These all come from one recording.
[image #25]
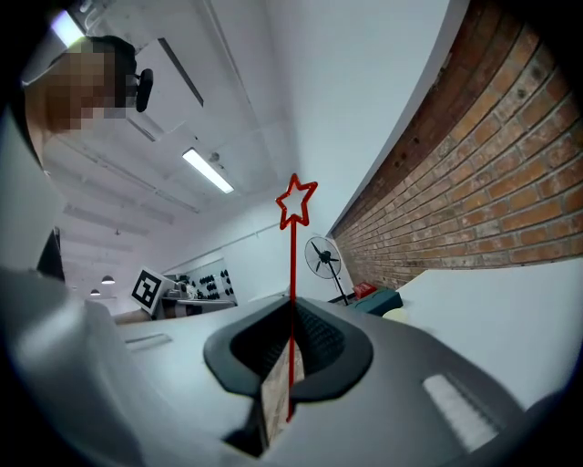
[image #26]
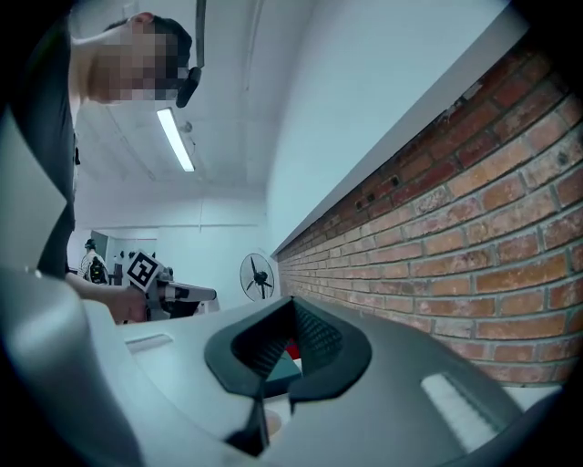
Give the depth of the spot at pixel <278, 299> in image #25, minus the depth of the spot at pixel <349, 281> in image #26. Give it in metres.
-0.54 metres
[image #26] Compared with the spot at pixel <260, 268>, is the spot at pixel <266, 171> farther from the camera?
Yes
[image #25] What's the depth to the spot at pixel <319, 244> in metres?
2.49 metres
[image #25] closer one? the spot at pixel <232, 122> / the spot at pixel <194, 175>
The spot at pixel <232, 122>
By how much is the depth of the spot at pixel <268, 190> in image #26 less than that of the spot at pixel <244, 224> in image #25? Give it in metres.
0.71 metres
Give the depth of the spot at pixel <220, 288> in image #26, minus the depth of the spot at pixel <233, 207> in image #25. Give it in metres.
-1.06 metres
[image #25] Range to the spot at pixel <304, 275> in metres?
2.89 metres
